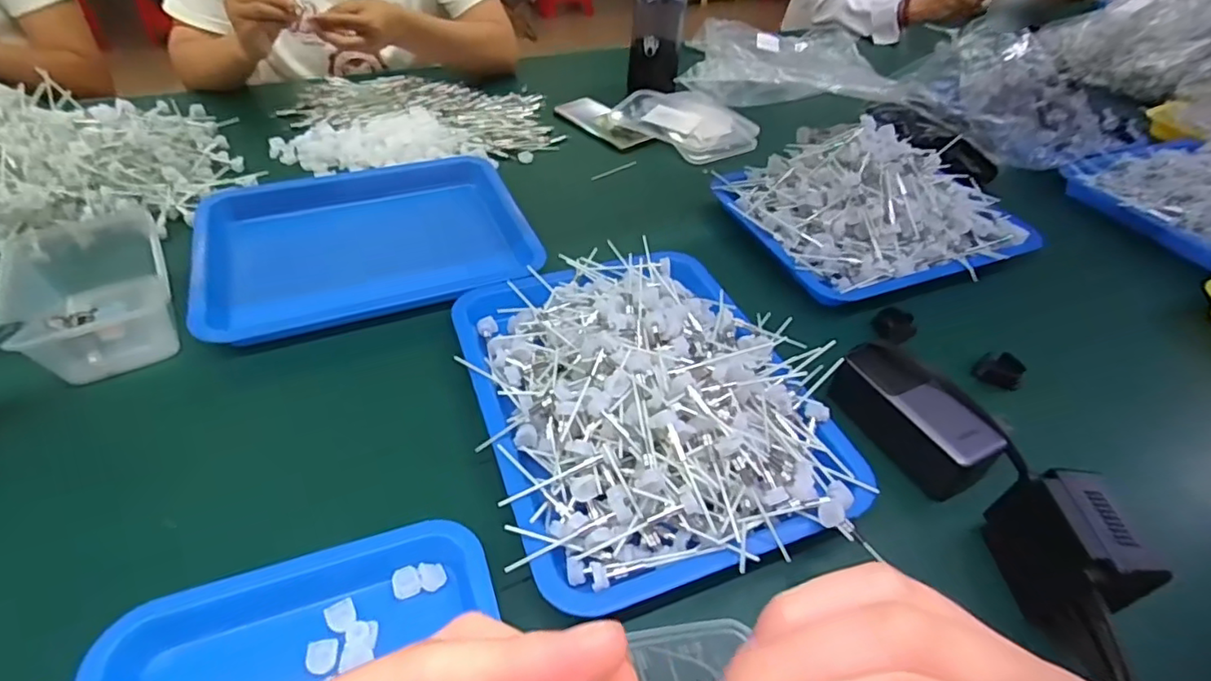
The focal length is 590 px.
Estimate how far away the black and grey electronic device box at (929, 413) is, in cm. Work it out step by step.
Opposite edges: (845, 359), (982, 477)
True size ≈ 15.2 cm
Apparent size = √((982 - 845)² + (477 - 359)²) = 181 px
Distance from the camera = focal length · true size / apparent size = 590 · 15.2 / 181 = 49.5 cm
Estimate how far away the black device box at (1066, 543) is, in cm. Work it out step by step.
Opposite edges: (1040, 474), (1120, 610)
True size ≈ 10.6 cm
Apparent size = √((1120 - 1040)² + (610 - 474)²) = 158 px
Distance from the camera = focal length · true size / apparent size = 590 · 10.6 / 158 = 39.6 cm
